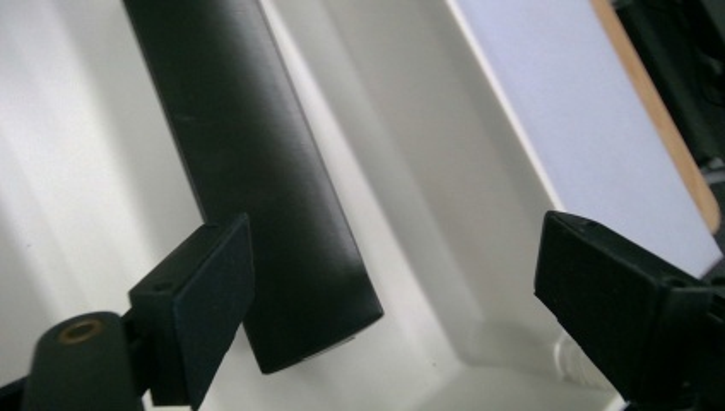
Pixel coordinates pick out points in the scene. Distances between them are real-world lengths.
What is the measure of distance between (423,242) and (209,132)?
0.132 metres

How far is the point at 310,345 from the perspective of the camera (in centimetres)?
13.0

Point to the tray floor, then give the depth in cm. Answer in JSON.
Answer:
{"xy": [411, 154], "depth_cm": 21.2}

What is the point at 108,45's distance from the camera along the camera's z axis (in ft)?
0.584

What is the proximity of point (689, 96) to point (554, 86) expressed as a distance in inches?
74.92

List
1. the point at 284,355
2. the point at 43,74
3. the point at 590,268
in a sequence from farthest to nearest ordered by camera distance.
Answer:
the point at 43,74 > the point at 284,355 > the point at 590,268

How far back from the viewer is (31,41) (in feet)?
0.548

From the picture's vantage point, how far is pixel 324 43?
0.719ft

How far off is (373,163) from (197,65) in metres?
0.109

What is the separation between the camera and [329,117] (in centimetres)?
21.2

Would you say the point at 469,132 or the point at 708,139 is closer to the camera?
the point at 469,132

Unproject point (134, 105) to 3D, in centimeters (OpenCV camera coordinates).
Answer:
(-10.9, -4.8, 17.7)

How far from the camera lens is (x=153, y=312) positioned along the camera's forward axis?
0.198ft

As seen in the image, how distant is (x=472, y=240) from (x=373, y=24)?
12.6 cm

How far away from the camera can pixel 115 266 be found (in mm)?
163

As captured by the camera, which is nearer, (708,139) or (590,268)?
(590,268)

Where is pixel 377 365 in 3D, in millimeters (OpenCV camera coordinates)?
(8, 84, 195)

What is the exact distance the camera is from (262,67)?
140 millimetres

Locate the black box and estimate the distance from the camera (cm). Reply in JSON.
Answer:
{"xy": [257, 172], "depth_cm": 13.4}
